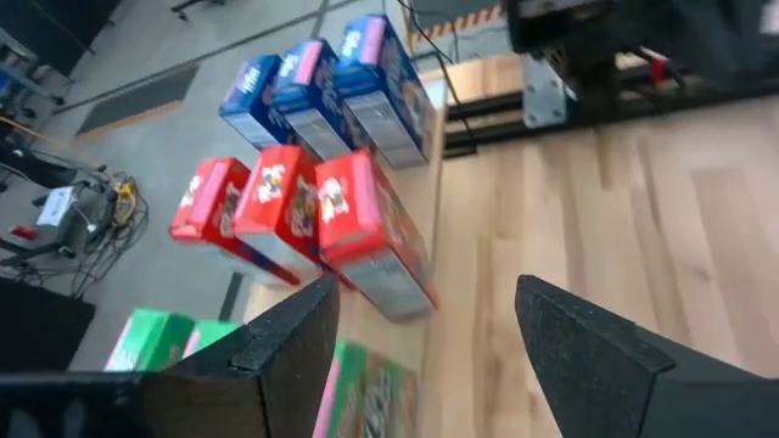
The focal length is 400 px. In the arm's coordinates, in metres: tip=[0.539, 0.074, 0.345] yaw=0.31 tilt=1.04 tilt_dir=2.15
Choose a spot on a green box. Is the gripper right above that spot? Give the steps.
Green box: pixel (369, 405)
Where the gripper would land: below the picture
Gap right in the picture ≈ -0.076 m
Gap up in the picture ≈ -0.003 m
Picture right, in the arm's axes = (cos(yaw), sin(yaw)) = (cos(0.31), sin(0.31)) = (0.952, 0.305)
Picture up, in the arm's axes = (-sin(yaw), cos(yaw)) = (-0.305, 0.952)
Move = gap right × picture right + gap up × picture up = -0.076 × (0.952, 0.305) + (-0.003) × (-0.305, 0.952) = (-0.071, -0.026) m
Goal = tip + move = (0.539, 0.074) + (-0.071, -0.026) = (0.468, 0.048) m
Distance to move = √((-0.071)² + (-0.026)²) = 0.076 m
Lined up (within 0.02 m)? 0.076 ≥ 0.02, so no
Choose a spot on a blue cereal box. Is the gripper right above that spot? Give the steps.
Blue cereal box: pixel (380, 86)
Where the gripper would land: below the picture
Gap right in the picture ≈ -0.055 m
Gap up in the picture ≈ 0.224 m
Picture right, in the arm's axes = (cos(yaw), sin(yaw)) = (cos(0.31), sin(0.31)) = (0.952, 0.305)
Picture up, in the arm's axes = (-sin(yaw), cos(yaw)) = (-0.305, 0.952)
Move = gap right × picture right + gap up × picture up = -0.055 × (0.952, 0.305) + 0.224 × (-0.305, 0.952) = (-0.121, 0.196) m
Goal = tip + move = (0.539, 0.074) + (-0.121, 0.196) = (0.418, 0.270) m
Distance to move = √((-0.121)² + 0.196²) = 0.230 m
Lined up (within 0.02 m)? 0.230 ≥ 0.02, so no
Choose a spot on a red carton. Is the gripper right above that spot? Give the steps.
Red carton: pixel (274, 220)
Where the gripper would land: below the picture
Gap right in the picture ≈ -0.129 m
Gap up in the picture ≈ 0.109 m
Picture right, in the arm's axes = (cos(yaw), sin(yaw)) = (cos(0.31), sin(0.31)) = (0.952, 0.305)
Picture up, in the arm's axes = (-sin(yaw), cos(yaw)) = (-0.305, 0.952)
Move = gap right × picture right + gap up × picture up = -0.129 × (0.952, 0.305) + 0.109 × (-0.305, 0.952) = (-0.156, 0.064) m
Goal = tip + move = (0.539, 0.074) + (-0.156, 0.064) = (0.383, 0.138) m
Distance to move = √((-0.156)² + 0.064²) = 0.169 m
Lined up (within 0.02 m)? 0.169 ≥ 0.02, so no
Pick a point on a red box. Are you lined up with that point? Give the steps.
Red box: pixel (371, 243)
Where the gripper would land: below the picture
Gap right in the picture ≈ -0.057 m
Gap up in the picture ≈ 0.075 m
Picture right, in the arm's axes = (cos(yaw), sin(yaw)) = (cos(0.31), sin(0.31)) = (0.952, 0.305)
Picture up, in the arm's axes = (-sin(yaw), cos(yaw)) = (-0.305, 0.952)
Move = gap right × picture right + gap up × picture up = -0.057 × (0.952, 0.305) + 0.075 × (-0.305, 0.952) = (-0.077, 0.054) m
Goal = tip + move = (0.539, 0.074) + (-0.077, 0.054) = (0.462, 0.128) m
Distance to move = √((-0.077)² + 0.054²) = 0.094 m
Lined up (within 0.02 m)? 0.094 ≥ 0.02, so no
